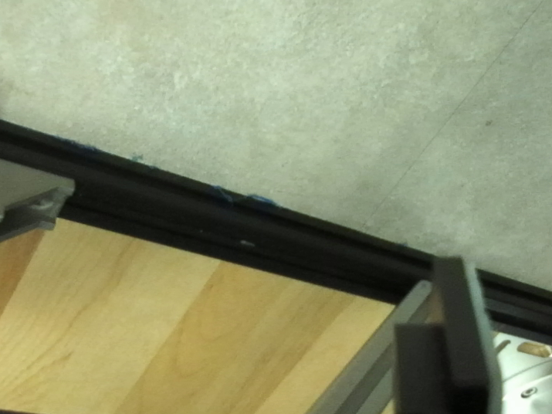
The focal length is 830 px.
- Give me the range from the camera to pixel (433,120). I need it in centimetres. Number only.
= 31.8
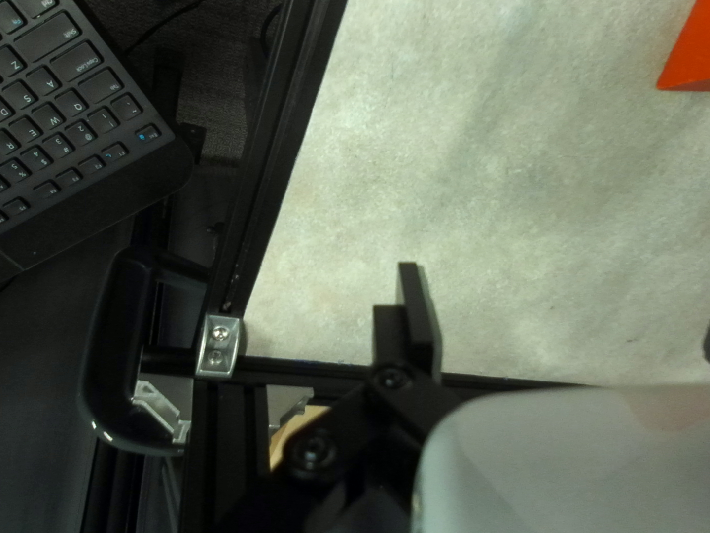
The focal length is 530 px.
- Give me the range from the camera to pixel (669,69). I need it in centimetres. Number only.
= 23.5
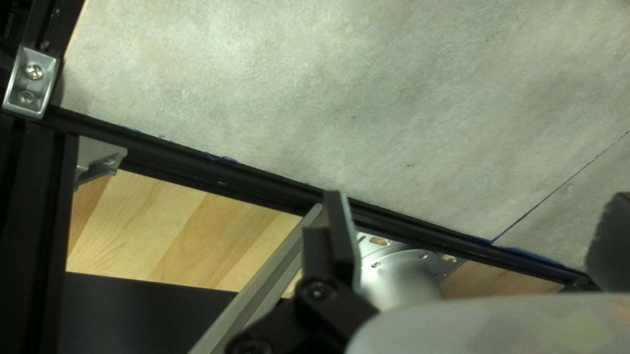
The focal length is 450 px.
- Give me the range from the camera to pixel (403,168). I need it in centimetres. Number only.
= 39.2
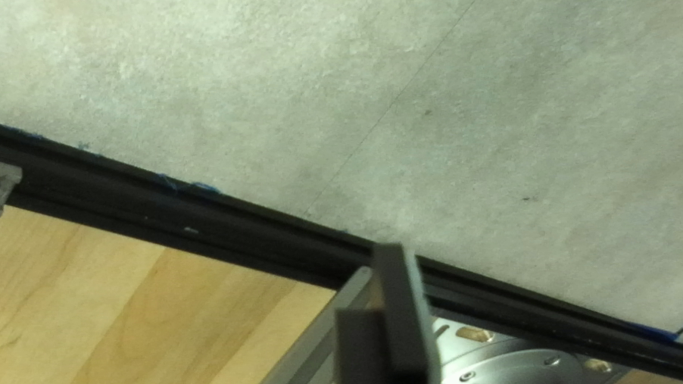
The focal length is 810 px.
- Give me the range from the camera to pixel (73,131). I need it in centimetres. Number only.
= 28.5
